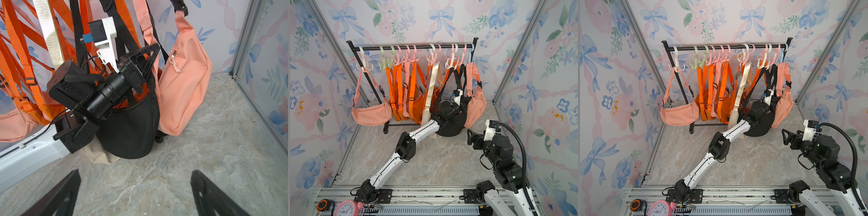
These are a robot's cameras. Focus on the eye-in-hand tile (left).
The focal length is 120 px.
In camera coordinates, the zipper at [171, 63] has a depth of 34.7 centimetres.
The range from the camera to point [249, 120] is 43.0 centimetres.
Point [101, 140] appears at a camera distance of 39.8 centimetres.
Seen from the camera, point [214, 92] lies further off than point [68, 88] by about 34.3 centimetres.
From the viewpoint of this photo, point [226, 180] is 33.9 centimetres away.
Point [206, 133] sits 43.2 centimetres from the camera.
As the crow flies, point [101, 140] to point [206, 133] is 36.3 centimetres.
